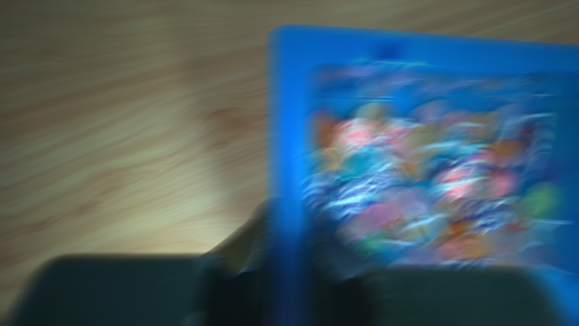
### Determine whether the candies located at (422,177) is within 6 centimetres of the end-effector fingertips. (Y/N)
N

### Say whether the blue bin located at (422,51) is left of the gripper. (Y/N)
N

